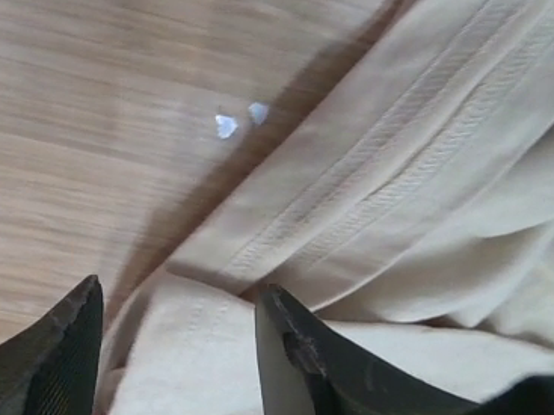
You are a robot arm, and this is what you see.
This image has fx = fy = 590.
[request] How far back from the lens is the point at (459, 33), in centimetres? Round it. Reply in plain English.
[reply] The distance between the lens and the point at (459, 33) is 17 cm.
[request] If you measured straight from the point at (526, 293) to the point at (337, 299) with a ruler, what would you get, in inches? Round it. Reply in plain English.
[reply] The straight-line distance between the point at (526, 293) and the point at (337, 299) is 3 in.
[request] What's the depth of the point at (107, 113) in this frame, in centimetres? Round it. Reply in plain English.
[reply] In this image, the depth of the point at (107, 113) is roughly 17 cm.
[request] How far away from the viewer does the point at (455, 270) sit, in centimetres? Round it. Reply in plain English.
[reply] The distance from the camera to the point at (455, 270) is 21 cm.
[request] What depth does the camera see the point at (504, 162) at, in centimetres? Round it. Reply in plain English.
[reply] The point at (504, 162) appears at a camera distance of 18 cm.
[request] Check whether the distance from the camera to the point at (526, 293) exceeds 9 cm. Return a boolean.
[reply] true
